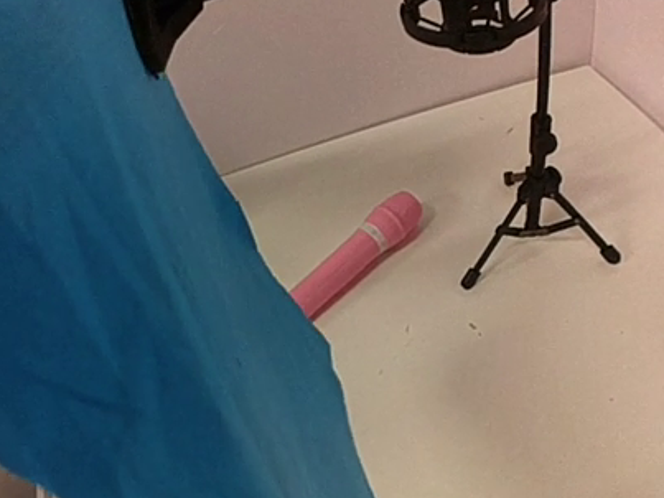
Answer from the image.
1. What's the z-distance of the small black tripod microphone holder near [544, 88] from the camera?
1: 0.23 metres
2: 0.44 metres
2
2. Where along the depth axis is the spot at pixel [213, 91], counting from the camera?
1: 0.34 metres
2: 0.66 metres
2
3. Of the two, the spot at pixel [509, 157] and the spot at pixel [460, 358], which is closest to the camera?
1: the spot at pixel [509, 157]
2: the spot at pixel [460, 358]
2
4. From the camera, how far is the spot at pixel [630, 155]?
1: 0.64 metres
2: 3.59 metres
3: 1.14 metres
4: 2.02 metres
1
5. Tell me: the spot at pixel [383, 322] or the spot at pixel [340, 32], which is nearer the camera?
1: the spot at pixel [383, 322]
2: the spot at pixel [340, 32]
1
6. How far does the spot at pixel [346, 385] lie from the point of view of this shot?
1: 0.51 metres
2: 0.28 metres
1
